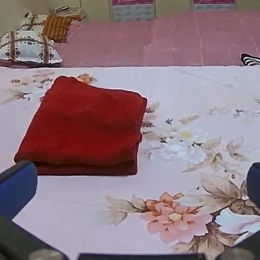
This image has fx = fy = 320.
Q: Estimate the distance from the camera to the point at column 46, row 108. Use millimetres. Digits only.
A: 633
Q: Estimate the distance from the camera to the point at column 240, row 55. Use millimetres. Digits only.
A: 1466
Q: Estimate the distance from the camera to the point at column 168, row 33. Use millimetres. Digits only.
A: 1818
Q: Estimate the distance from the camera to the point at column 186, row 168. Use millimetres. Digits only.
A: 533
